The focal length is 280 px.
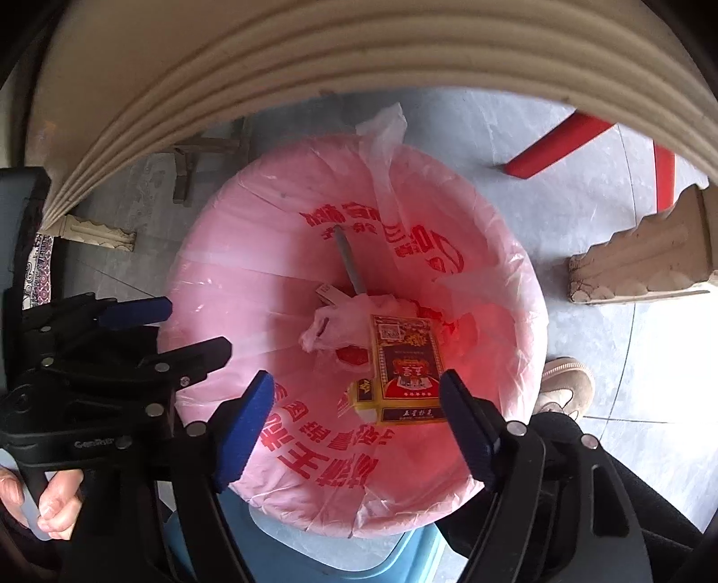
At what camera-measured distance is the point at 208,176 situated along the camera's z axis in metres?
0.569

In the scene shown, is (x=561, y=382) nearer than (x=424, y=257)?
No

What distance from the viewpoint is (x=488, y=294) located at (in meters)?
0.132

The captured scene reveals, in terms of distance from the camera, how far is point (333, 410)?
27.5cm

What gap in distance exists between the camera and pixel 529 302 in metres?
0.107

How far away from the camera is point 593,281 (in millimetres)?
241

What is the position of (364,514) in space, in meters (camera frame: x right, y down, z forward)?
(0.005, 0.131, 0.134)

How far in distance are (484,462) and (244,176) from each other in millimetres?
205

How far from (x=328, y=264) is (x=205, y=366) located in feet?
0.688

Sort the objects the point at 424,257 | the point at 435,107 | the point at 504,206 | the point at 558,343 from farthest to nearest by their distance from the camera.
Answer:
the point at 435,107
the point at 504,206
the point at 558,343
the point at 424,257

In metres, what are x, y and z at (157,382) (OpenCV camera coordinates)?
(-0.083, 0.033, 0.090)

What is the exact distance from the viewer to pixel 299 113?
485mm

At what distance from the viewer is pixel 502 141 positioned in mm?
356

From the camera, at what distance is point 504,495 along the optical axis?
0.050 m

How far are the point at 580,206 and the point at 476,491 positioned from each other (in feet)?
1.434

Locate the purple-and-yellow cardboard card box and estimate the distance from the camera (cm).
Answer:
(406, 363), 21.5 cm

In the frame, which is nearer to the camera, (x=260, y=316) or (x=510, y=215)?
(x=260, y=316)

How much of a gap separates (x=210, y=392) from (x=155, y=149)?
0.639ft
